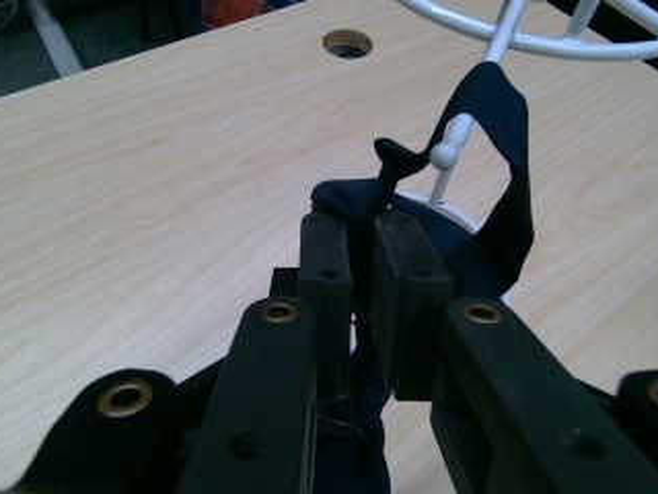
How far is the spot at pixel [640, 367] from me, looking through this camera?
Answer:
Around 27.8 centimeters.
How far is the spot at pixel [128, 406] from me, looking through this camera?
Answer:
Around 6.0 centimeters.
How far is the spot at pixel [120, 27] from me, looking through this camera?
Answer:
Around 146.3 centimeters.
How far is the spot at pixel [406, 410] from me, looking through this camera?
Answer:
Around 25.3 centimeters.
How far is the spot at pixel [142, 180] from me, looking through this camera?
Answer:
Around 33.0 centimeters.
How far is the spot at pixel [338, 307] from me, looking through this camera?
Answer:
Around 8.5 centimeters.
